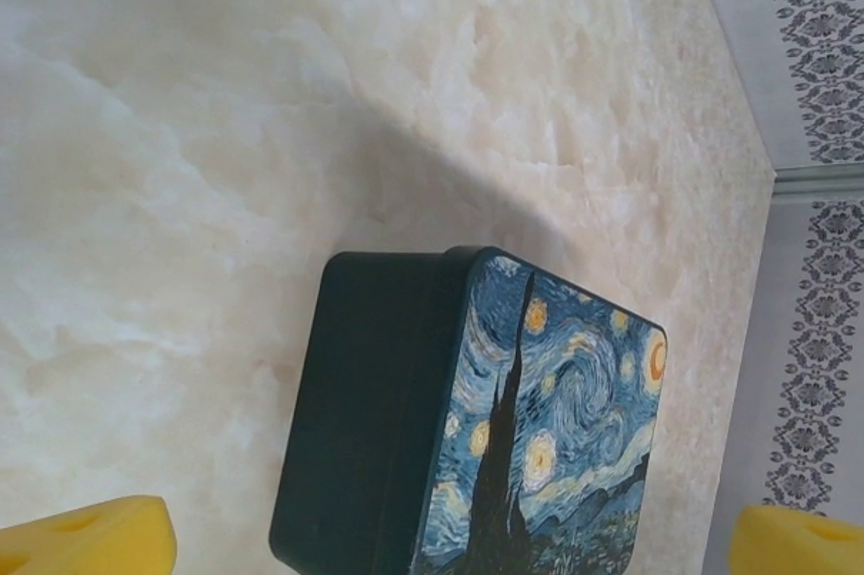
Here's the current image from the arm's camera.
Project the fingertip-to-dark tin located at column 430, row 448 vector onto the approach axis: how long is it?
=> Around 2.5 inches forward.
